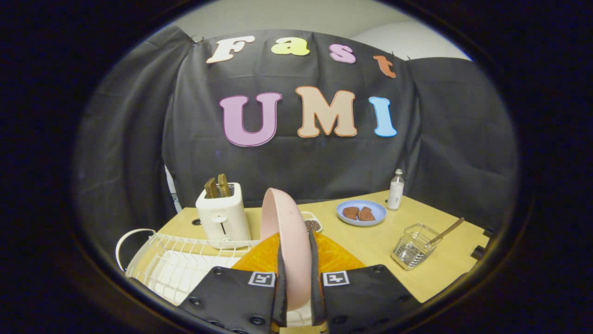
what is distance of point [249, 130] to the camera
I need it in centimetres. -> 69.7 cm
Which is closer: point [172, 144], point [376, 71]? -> point [172, 144]
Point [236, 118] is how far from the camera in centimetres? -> 66.4 cm
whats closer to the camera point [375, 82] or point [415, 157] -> point [375, 82]
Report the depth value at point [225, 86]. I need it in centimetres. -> 59.7 cm
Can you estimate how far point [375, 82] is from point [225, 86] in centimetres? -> 95.7 cm
